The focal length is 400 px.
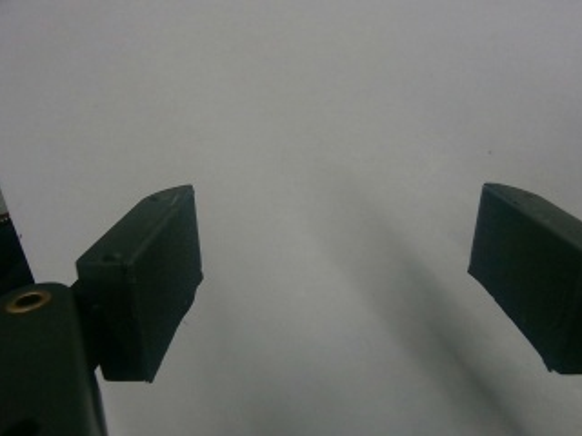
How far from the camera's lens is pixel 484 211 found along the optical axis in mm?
95

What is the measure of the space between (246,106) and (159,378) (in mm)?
127

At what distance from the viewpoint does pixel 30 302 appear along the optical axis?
0.071 metres

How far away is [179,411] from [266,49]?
6.81 inches

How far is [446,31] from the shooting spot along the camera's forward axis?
179mm

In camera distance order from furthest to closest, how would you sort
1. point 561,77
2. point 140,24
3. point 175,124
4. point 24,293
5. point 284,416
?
point 140,24 > point 175,124 > point 561,77 > point 284,416 > point 24,293

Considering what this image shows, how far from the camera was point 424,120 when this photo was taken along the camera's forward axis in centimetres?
16.3

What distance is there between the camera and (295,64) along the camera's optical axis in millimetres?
197

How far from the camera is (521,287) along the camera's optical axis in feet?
0.274

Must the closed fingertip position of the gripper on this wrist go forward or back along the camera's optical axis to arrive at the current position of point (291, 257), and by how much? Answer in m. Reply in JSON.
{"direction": "forward", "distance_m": 0.044}

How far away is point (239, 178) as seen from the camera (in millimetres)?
179

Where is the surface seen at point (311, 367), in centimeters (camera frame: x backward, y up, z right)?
(-13.7, -5.2, 0.7)

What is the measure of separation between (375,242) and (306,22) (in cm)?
12.9

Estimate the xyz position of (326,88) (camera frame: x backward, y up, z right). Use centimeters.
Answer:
(-18.5, 6.1, 1.7)

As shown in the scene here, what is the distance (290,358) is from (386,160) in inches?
3.39

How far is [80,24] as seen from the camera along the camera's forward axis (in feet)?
0.880

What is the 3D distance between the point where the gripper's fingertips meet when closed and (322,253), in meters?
0.041

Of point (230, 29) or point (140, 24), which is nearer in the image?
point (230, 29)

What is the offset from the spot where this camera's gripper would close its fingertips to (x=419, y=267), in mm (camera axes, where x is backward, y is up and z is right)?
(-27, -9, 32)

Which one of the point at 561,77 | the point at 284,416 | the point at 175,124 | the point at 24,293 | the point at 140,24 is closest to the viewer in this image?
the point at 24,293

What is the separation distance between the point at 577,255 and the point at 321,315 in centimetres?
9.0

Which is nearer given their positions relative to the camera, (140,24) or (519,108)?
(519,108)

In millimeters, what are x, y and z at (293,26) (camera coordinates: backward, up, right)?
(-209, 101, 2)

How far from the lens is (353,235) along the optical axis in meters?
0.152

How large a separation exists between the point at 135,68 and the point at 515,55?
0.653 feet

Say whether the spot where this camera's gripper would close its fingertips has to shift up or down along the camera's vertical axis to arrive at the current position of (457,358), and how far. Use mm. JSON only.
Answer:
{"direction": "down", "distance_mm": 37}

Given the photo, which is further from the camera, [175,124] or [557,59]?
[175,124]
